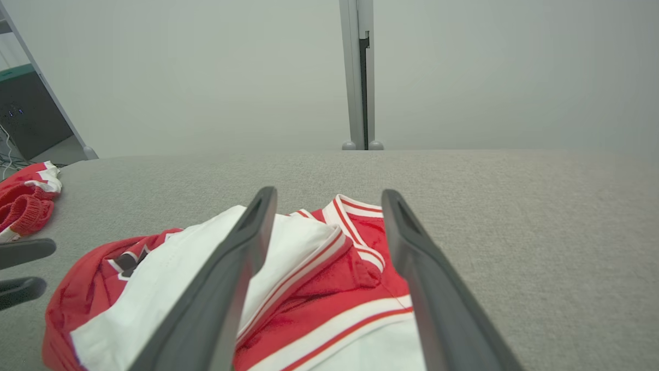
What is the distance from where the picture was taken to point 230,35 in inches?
24.17

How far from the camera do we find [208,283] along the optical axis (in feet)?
0.216

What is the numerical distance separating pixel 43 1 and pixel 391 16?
921 millimetres

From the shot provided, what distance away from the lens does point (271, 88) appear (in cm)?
66.5

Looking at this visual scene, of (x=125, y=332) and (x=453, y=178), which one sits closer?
(x=125, y=332)

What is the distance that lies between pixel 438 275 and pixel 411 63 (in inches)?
23.32

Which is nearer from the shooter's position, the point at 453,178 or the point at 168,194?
the point at 453,178

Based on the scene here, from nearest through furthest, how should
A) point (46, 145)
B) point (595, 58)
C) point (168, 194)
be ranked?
1. point (168, 194)
2. point (595, 58)
3. point (46, 145)

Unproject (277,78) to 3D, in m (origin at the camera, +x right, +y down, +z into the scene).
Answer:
(-0.129, -0.263, 0.649)

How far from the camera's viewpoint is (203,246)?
18.6cm

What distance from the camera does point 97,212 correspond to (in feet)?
1.109

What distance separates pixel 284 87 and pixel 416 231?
25.37 inches

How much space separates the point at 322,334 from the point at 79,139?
1205 mm

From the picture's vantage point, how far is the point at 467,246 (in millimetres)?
228

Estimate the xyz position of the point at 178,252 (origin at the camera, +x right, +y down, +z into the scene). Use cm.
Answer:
(-10.2, 4.5, 18.0)

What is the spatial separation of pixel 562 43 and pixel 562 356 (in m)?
0.583

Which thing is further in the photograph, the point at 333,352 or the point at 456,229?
the point at 456,229

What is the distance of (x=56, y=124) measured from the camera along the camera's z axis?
69.10 inches

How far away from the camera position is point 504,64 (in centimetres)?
52.5

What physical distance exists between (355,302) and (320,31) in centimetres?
56.9

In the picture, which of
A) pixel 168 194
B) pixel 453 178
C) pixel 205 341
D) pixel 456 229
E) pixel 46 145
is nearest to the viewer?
pixel 205 341

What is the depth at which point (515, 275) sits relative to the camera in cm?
20.1

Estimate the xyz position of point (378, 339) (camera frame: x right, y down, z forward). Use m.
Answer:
(0.030, 0.095, 0.165)
